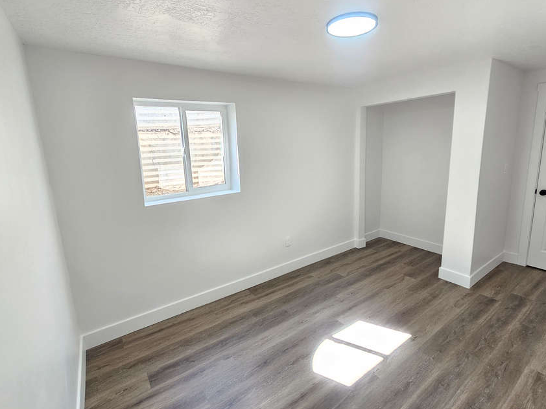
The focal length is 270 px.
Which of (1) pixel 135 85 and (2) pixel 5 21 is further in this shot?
(1) pixel 135 85

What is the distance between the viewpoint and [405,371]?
1952 millimetres

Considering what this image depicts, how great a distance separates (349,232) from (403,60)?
242 cm

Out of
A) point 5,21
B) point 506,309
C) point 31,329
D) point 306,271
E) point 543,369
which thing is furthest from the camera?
point 306,271

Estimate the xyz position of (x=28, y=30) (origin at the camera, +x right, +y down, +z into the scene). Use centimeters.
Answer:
(-143, -103, 162)

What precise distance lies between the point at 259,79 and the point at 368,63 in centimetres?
111

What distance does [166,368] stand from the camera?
7.05 feet

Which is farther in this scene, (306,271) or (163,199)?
(306,271)

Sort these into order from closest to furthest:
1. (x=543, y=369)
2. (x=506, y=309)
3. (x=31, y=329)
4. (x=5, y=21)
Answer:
(x=31, y=329) → (x=5, y=21) → (x=543, y=369) → (x=506, y=309)

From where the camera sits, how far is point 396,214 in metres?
4.22

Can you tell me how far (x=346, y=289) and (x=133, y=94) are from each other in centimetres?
279

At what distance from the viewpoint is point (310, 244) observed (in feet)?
12.0

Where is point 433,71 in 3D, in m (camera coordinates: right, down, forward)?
(1.71, -1.42, 2.71)

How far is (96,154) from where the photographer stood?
7.13 feet

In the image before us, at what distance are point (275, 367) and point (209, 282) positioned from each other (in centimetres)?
113

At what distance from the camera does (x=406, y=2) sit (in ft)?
4.29

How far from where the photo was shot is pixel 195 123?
2.70 meters

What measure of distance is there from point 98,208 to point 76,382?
1.18 m

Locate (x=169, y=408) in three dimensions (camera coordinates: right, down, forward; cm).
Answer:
(-65, 129, 184)

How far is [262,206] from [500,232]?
9.69 feet

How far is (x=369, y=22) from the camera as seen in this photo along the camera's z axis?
151 cm

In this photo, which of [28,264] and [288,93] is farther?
[288,93]

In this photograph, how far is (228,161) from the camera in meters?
2.94
